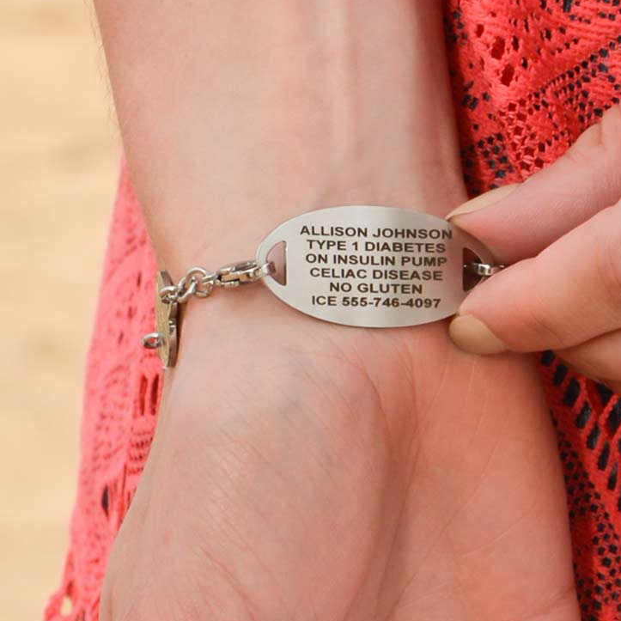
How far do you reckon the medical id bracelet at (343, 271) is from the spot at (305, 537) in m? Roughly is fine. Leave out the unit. 0.05
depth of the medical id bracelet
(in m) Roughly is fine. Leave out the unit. 0.30
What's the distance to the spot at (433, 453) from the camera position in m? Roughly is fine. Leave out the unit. 0.31
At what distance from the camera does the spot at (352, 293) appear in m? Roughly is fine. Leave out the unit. 0.30
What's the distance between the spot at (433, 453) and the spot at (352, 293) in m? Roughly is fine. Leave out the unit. 0.03
